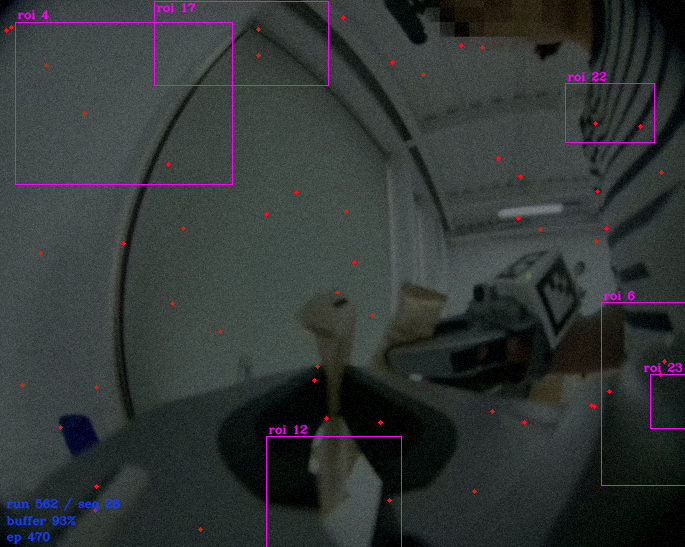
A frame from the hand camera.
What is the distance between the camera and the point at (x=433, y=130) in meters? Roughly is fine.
Approximately 1.41 m.
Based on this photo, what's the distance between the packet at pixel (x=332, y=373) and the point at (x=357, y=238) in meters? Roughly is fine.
Approximately 1.00 m.
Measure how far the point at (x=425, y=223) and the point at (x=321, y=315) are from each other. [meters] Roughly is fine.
Approximately 2.57 m.
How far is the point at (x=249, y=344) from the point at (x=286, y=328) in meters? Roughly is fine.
Approximately 0.14 m.
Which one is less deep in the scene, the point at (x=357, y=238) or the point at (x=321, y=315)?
The point at (x=321, y=315).
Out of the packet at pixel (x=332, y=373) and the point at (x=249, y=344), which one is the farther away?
The point at (x=249, y=344).
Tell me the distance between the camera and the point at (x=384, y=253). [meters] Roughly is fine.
Approximately 1.37 m.
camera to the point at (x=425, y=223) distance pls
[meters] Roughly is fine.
Approximately 2.31 m.
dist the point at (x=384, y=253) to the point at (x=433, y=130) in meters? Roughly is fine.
Approximately 1.33 m.
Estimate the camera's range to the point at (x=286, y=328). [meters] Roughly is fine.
Approximately 0.61 m.
